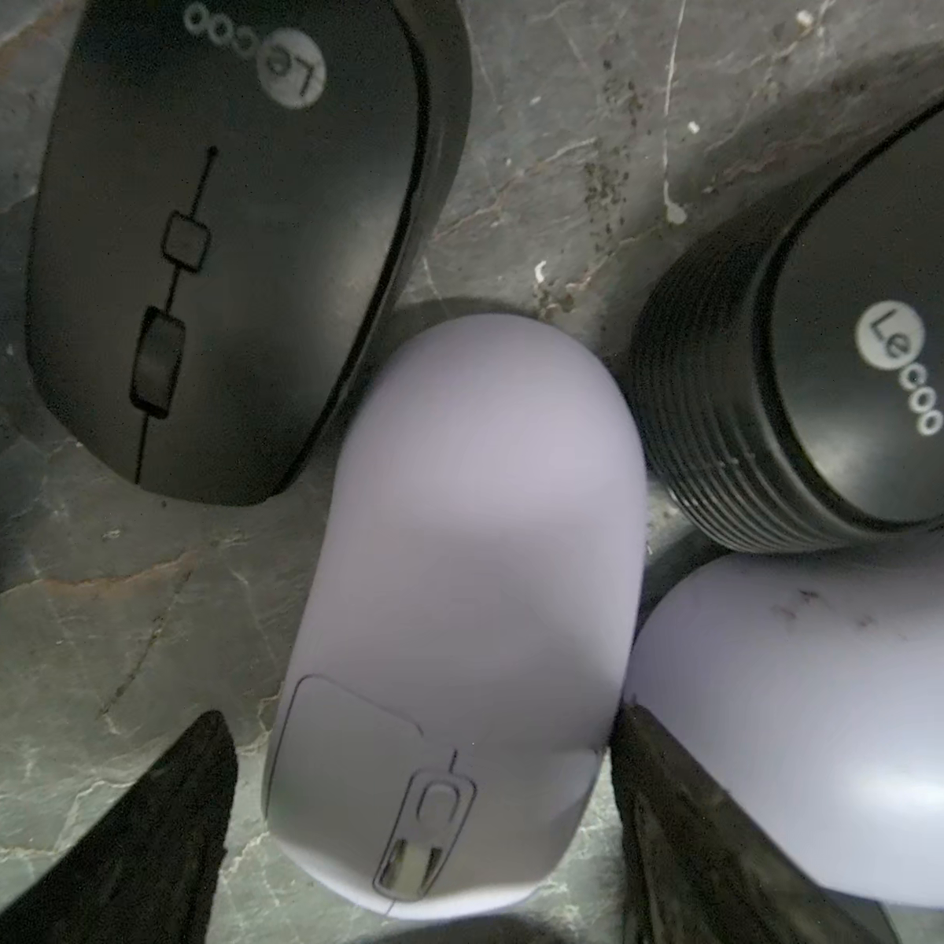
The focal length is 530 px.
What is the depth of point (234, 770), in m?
0.096
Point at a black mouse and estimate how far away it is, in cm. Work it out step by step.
Pixel: (259, 132)
Endpoints: (38, 202), (410, 264)
Span in the image = √((410 − 38)² + (264 − 202)²) = 377 px
Physical span ≈ 5.7 cm
Depth = focal length × physical span / span in the image = 530 × 5.7 / 377 = 8.0 cm
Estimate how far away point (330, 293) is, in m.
0.083
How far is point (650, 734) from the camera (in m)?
0.083
